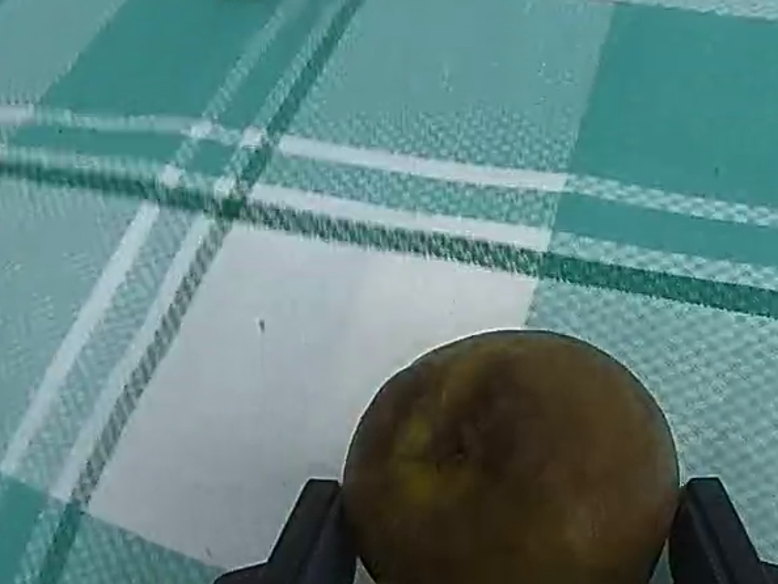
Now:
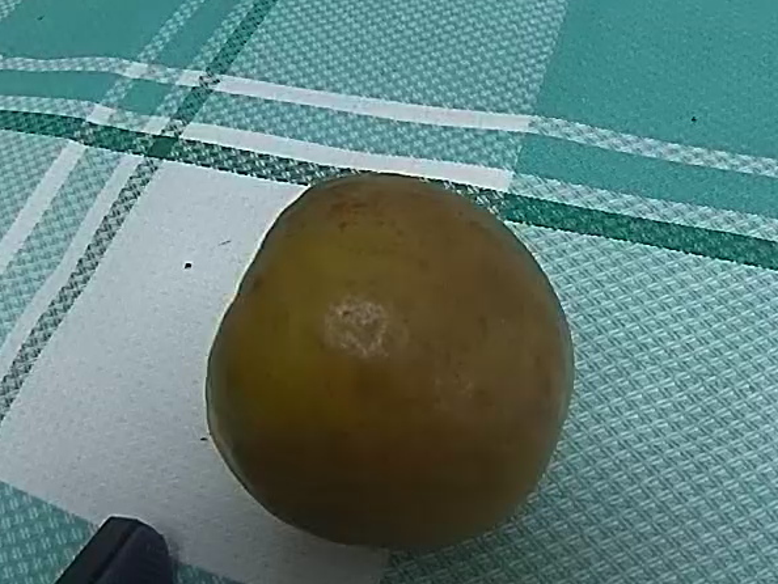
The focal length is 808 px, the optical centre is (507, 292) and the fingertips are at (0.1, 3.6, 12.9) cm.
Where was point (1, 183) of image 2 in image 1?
[83, 243]
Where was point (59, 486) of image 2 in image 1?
[160, 525]
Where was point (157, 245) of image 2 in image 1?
[233, 304]
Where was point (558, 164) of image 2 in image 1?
[591, 222]
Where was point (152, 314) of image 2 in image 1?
[233, 370]
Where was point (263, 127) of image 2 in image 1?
[323, 189]
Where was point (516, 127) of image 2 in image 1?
[554, 186]
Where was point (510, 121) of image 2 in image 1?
[548, 180]
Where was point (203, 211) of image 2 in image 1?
[272, 271]
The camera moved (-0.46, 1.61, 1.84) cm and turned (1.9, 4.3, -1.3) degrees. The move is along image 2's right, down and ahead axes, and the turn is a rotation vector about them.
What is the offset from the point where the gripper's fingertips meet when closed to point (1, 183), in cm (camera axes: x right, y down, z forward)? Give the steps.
In image 1: (83, 243)
Lens distortion: too large to triangulate
Estimated depth ≈ 15.8 cm
Right of the camera ≈ -11.6 cm
Down from the camera ≈ -2.5 cm
From the fingertips = (right, down, depth) - fingertips = (-11.6, -2.5, 15.8) - (0.1, 3.6, 12.9) = (-11.7, -6.1, 2.9) cm
Is that point where the fingertips would close? no
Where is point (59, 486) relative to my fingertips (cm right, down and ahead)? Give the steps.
In image 1: (160, 525)
Lens distortion: noticeable, but triangulation still works here
Corrected for the turn = (160, 525) rotated by (-1.9, -4.3, 1.3) degrees = (76, 554)
Parallax in y = 554 - 486 = 68 px
Pixels from centre = 554 - 292 = 262 px
Depth = (focal length * move down - pixels from centre * move ahead) / parallax = (808 * 1.61 - 262 * 1.84) / 68 = (1300.88 - 482.08) / 68 = 818.8 / 68 = 12.0 cm
Right of the camera ≈ -7.7 cm
Down from the camera ≈ 3.3 cm
From the fingertips = (right, down, depth) - fingertips = (-7.7, 3.3, 12.0) - (0.1, 3.6, 12.9) = (-7.8, -0.3, -0.9) cm
Is that point where the fingertips would close? no
